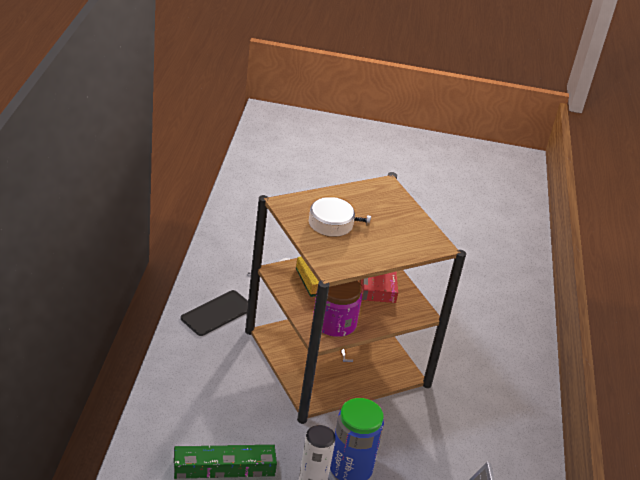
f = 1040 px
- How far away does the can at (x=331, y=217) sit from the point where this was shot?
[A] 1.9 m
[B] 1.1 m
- A
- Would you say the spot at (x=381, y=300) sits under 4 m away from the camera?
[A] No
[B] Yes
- B
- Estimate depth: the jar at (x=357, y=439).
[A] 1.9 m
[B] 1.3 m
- A
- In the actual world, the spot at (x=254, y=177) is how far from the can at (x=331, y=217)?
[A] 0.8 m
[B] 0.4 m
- A
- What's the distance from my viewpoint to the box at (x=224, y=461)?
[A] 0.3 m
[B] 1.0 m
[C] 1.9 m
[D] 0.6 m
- C
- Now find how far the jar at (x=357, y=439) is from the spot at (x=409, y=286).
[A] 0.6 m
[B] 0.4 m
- B
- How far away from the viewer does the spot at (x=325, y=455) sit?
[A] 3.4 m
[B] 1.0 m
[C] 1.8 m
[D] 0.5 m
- C
